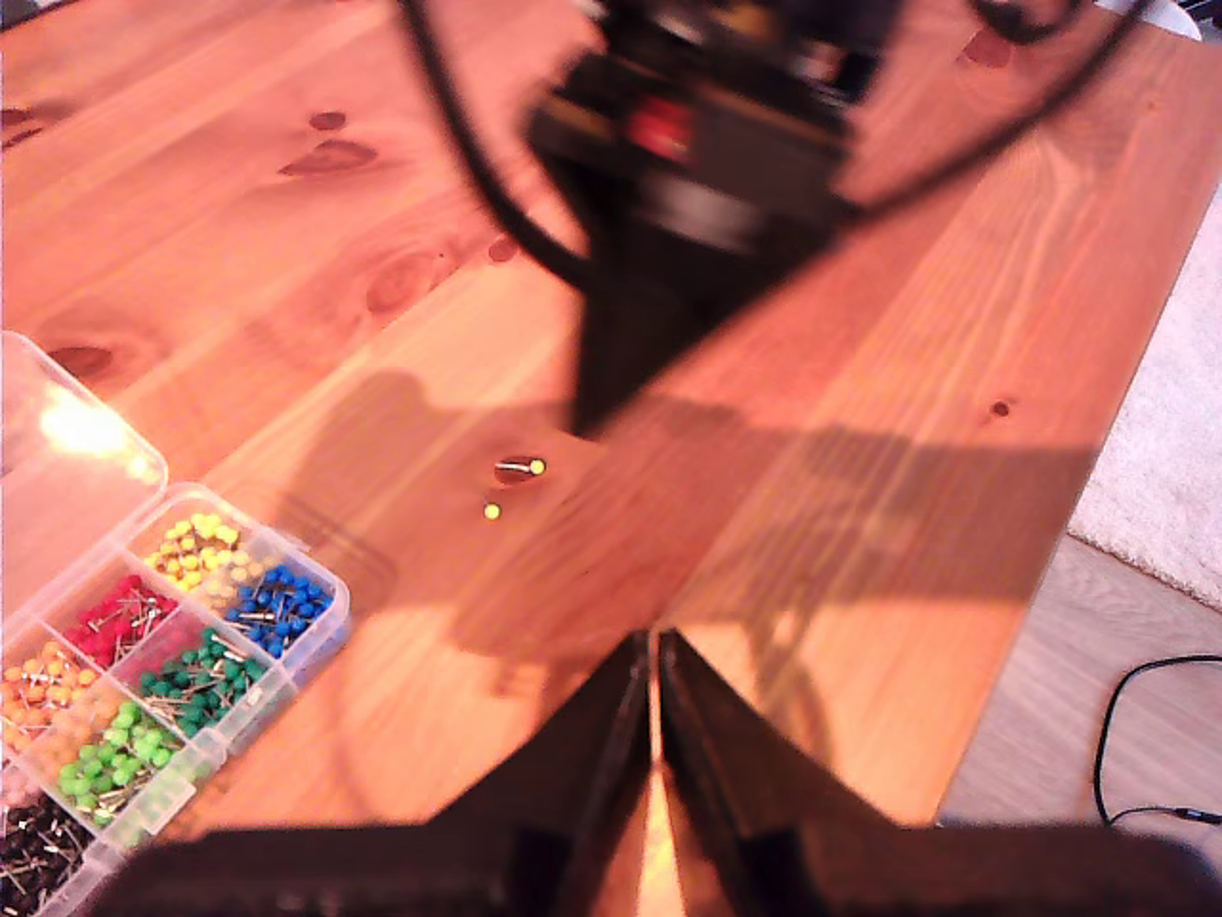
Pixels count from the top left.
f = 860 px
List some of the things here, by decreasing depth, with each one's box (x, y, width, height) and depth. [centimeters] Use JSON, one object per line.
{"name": "white rug", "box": [1069, 187, 153, 422], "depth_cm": 118.3}
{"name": "clear plastic compartment box", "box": [0, 331, 349, 586], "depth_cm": 25.6}

